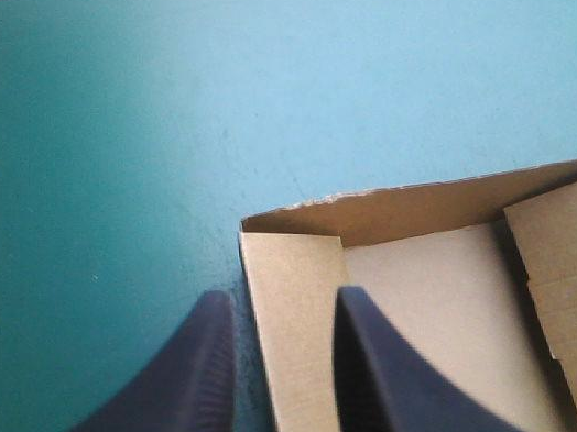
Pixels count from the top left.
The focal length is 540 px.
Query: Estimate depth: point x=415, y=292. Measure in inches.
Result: around 16.6 inches
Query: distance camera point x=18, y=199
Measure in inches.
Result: around 17.1 inches
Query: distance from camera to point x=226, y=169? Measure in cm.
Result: around 45.6 centimetres
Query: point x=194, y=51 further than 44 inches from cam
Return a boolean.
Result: false
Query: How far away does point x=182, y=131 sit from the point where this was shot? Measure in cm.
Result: around 46.0 centimetres
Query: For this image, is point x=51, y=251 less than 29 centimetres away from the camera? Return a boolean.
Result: false
